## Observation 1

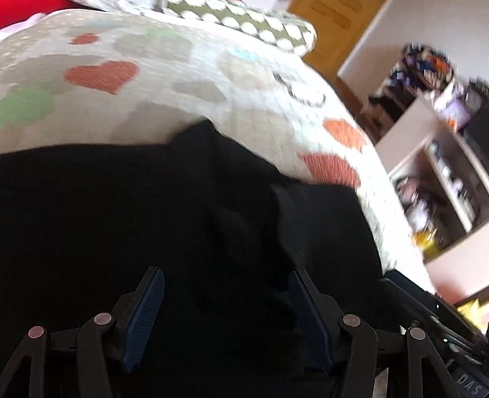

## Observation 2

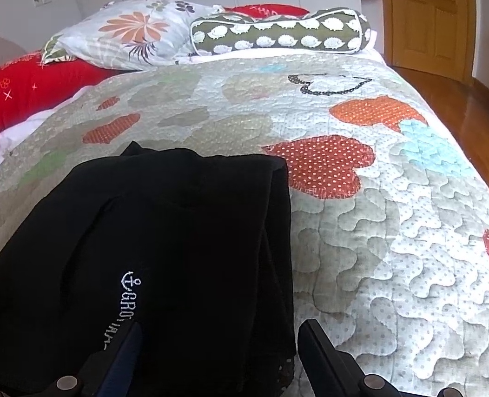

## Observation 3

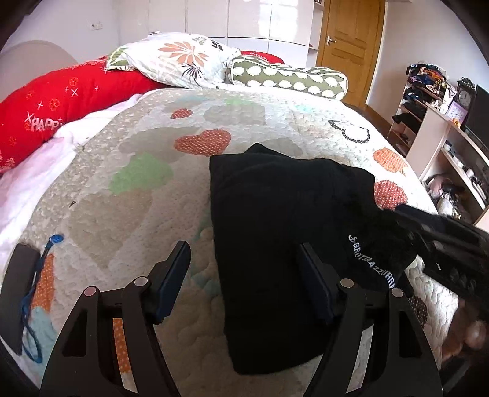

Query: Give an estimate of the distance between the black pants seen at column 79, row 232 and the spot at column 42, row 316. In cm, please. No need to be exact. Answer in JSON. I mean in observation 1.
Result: {"result_cm": 5}
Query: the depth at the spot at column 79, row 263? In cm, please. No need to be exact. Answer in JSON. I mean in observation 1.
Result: {"result_cm": 10}
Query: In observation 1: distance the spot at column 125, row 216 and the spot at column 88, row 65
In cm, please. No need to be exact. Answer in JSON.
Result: {"result_cm": 24}
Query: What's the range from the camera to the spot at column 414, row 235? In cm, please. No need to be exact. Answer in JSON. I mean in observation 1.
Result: {"result_cm": 116}
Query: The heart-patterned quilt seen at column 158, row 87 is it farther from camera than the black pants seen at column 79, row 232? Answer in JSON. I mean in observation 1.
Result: {"result": true}
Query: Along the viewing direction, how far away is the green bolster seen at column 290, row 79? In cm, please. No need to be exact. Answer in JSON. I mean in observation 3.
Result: {"result_cm": 50}
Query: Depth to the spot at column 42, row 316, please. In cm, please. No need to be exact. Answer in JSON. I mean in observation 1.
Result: {"result_cm": 8}
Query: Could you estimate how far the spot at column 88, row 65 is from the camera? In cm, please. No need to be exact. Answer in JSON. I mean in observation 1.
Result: {"result_cm": 23}
